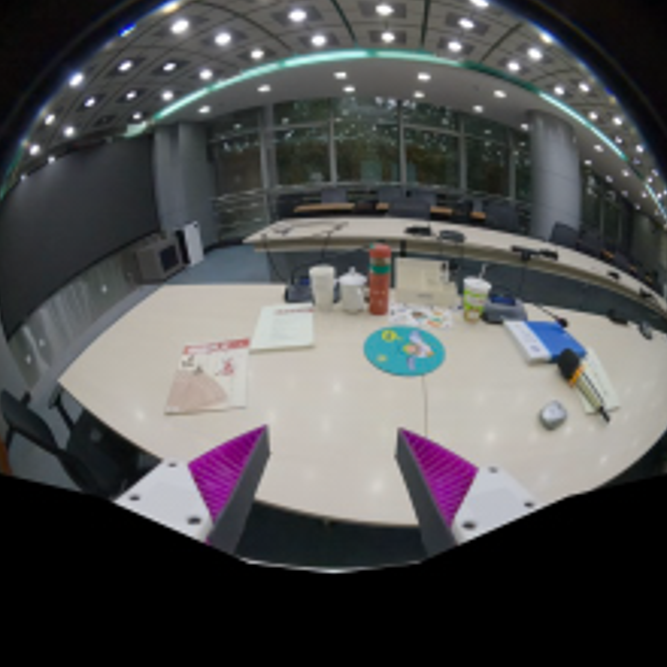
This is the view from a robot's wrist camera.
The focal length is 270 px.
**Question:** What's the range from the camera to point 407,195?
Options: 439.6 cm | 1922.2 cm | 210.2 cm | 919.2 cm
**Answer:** 439.6 cm

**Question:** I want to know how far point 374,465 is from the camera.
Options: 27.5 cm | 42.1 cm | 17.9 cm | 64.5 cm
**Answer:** 42.1 cm

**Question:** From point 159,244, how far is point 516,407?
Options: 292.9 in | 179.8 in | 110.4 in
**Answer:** 179.8 in

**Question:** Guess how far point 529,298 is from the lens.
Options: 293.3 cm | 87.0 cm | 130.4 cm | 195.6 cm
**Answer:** 195.6 cm

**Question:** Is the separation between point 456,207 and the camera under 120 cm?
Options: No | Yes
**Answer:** No

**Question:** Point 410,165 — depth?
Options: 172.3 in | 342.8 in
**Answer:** 172.3 in

